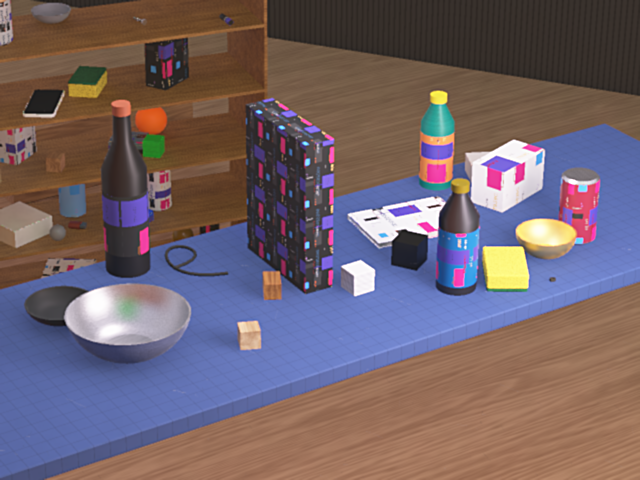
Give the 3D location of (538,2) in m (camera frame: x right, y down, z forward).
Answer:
(0.691, -0.751, 5.892)

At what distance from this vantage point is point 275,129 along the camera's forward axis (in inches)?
119.45

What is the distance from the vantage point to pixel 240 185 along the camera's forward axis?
15.966 feet

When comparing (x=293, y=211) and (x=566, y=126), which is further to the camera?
(x=566, y=126)

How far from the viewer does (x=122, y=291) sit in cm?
297.4

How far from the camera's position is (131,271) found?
3.123 meters

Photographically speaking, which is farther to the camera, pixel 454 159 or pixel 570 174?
pixel 454 159

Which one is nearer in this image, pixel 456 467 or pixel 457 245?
pixel 457 245

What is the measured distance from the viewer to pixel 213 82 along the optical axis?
4.606 m

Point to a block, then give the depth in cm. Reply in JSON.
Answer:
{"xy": [271, 285], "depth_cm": 305.0}

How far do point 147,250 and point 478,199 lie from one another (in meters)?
0.638

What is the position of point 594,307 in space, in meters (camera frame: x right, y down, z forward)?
(0.686, 0.169, 4.657)

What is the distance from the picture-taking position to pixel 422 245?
3158mm

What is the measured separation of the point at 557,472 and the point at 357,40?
251.8cm

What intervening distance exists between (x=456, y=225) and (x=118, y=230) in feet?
1.835

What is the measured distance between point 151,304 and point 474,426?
1.377m

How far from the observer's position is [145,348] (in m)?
2.815

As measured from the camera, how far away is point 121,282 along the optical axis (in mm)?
3114
